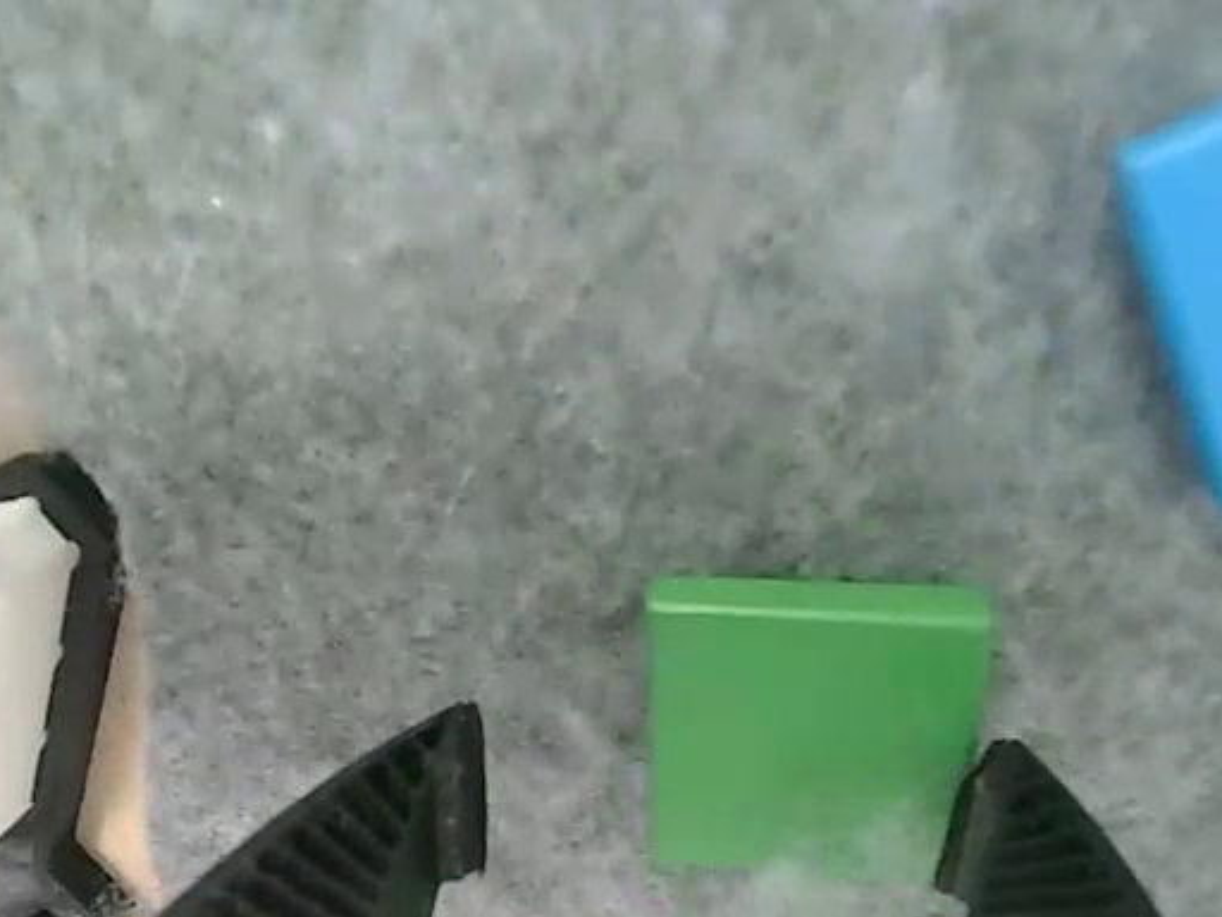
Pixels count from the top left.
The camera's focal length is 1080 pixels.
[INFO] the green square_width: 1.3 inches
